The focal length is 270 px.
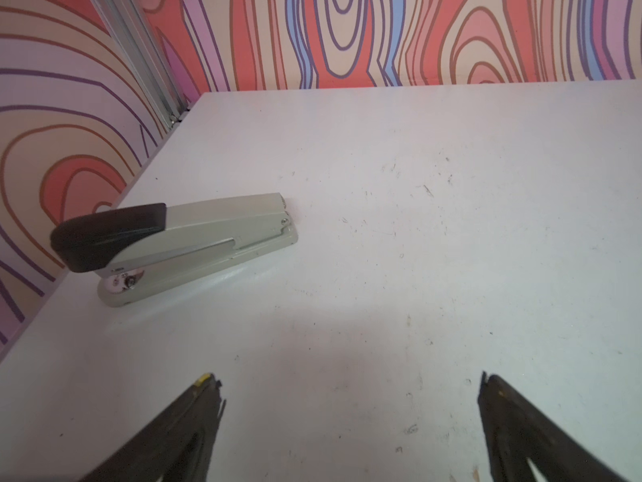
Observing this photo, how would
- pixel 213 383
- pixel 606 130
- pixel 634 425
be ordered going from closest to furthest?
pixel 213 383 < pixel 634 425 < pixel 606 130

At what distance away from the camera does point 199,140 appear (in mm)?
349

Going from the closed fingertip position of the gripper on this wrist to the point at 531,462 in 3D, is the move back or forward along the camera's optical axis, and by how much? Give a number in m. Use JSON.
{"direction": "back", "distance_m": 0.026}

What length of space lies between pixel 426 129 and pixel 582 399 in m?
0.269

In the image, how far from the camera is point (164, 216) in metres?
0.195

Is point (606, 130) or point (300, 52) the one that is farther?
point (300, 52)

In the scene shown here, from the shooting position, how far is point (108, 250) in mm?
183

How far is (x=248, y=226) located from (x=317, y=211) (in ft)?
0.235

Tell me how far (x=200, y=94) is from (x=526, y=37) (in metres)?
0.475

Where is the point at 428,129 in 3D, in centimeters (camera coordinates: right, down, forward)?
(12.9, -12.5, 31.0)

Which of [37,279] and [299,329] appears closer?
[299,329]

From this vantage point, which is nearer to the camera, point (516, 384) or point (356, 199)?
point (516, 384)

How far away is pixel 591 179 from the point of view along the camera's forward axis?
0.234 metres

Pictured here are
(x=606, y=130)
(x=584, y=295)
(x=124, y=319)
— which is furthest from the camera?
(x=606, y=130)

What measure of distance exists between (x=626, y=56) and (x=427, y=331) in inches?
18.72

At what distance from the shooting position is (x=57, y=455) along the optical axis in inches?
6.65

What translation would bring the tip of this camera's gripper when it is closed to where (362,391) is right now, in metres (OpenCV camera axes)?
(0.016, 0.036, 0.066)

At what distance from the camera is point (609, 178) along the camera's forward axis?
231 millimetres

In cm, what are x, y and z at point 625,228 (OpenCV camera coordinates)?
(25.2, -0.9, 19.9)

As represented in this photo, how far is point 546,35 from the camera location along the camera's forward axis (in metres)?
0.323

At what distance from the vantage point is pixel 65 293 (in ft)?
0.775

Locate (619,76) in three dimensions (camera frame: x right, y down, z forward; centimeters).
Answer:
(42.6, -21.9, 34.0)

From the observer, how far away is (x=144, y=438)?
7.3 cm

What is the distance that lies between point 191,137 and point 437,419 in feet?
1.232

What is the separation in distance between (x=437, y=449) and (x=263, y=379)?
106 millimetres

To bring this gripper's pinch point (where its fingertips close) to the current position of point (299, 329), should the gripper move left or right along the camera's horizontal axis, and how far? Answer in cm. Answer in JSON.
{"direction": "left", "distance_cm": 2.3}

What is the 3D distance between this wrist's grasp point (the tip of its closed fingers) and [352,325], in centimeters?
9.1
